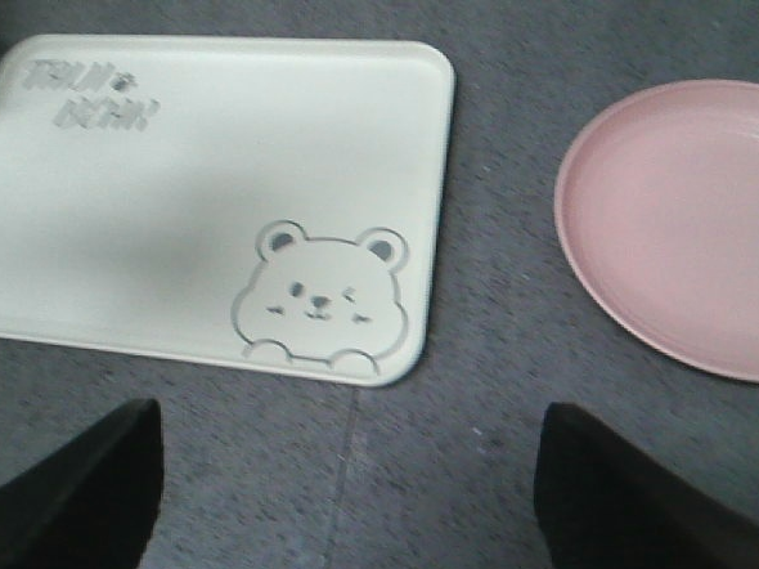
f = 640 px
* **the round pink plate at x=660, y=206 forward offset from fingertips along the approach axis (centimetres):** 29.7
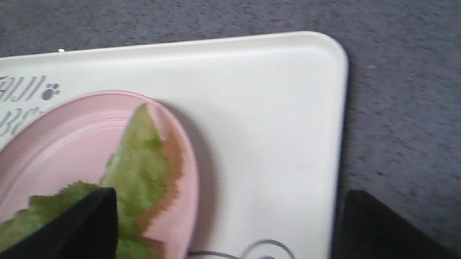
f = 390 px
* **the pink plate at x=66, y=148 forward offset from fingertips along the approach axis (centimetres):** 20.5
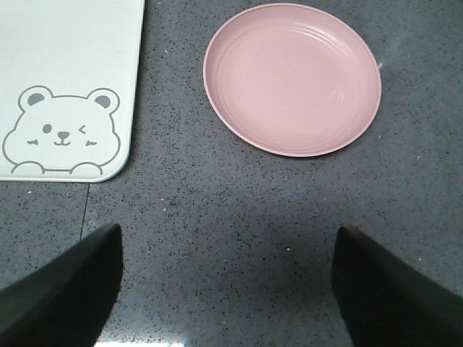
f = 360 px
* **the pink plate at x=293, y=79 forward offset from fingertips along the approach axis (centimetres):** 33.0
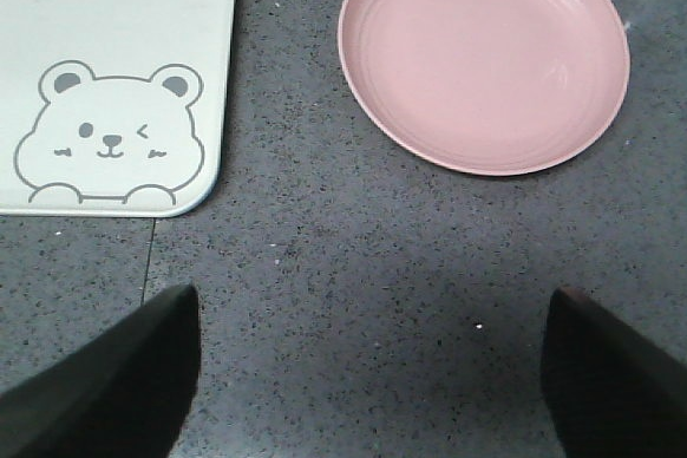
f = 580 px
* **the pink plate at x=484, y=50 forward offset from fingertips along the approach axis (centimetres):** 32.9
